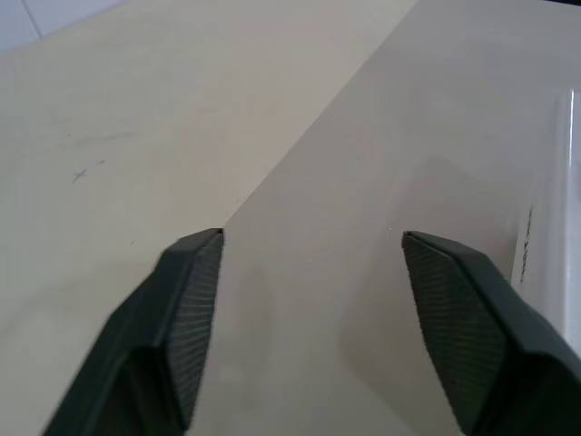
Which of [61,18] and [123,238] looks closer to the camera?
[123,238]

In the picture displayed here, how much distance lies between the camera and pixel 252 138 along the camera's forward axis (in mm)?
304

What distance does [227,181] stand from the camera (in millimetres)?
274

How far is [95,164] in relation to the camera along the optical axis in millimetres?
282

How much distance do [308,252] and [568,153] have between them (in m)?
0.14

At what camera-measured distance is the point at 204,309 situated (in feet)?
0.26

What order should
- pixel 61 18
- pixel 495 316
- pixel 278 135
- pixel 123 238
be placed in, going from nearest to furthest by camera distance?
pixel 495 316
pixel 123 238
pixel 278 135
pixel 61 18

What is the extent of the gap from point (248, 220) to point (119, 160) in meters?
0.12

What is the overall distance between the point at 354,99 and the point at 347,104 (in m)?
0.01

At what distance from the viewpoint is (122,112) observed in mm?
325

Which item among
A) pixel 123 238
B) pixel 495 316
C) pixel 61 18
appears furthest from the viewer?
pixel 61 18

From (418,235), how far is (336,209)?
15.9 cm

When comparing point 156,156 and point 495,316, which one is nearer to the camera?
point 495,316

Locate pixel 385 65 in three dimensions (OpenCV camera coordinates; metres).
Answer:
(0.103, -0.166, 0.384)

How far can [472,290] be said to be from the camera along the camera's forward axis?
0.07 m

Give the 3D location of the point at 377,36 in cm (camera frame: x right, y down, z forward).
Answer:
(10.4, -22.0, 42.7)

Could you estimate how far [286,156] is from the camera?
0.29 m

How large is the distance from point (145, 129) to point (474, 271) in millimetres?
303

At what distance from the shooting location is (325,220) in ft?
0.81

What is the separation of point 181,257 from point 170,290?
1.0cm

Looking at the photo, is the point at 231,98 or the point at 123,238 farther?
the point at 231,98

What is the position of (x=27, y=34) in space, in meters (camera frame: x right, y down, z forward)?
(-0.301, -0.213, 0.406)

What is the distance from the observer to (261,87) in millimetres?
352
